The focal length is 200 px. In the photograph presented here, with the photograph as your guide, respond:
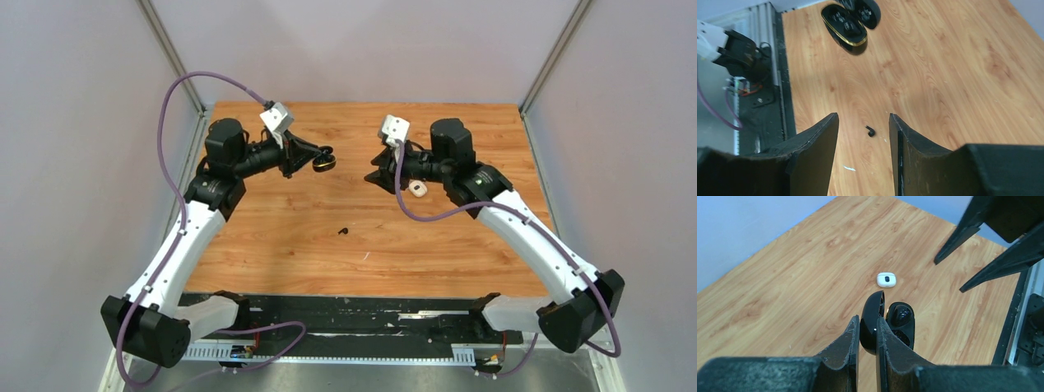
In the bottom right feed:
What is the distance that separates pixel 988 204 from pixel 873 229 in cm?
54.4

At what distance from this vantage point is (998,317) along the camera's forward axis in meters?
0.538

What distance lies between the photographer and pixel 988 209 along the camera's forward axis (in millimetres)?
182

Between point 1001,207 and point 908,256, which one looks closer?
point 1001,207

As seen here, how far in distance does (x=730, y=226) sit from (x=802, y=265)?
0.197 metres

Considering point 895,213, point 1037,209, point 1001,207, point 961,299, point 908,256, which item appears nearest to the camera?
point 1037,209

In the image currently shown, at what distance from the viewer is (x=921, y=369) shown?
0.036m

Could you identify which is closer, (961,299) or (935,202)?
(961,299)

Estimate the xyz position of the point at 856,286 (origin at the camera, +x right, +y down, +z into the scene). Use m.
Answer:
(-0.039, -0.022, 0.561)

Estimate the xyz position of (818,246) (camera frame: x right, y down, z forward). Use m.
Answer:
(-0.162, -0.150, 0.633)

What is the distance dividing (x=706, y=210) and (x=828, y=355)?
546mm

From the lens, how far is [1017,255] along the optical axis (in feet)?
0.565

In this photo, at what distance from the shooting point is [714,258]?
50.7cm

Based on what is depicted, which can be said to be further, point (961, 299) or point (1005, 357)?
point (961, 299)

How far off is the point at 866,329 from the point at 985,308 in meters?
0.525

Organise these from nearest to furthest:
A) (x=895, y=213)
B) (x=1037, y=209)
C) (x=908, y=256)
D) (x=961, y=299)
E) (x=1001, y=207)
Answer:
(x=1037, y=209) → (x=1001, y=207) → (x=961, y=299) → (x=908, y=256) → (x=895, y=213)

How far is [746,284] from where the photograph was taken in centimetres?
53.7

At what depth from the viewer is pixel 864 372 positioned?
0.437 m

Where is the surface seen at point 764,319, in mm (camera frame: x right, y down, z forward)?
(-260, 62, 486)

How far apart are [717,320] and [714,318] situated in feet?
0.035

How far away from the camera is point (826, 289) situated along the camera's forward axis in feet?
1.796

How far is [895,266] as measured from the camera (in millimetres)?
613

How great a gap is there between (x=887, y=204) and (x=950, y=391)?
83.9 centimetres
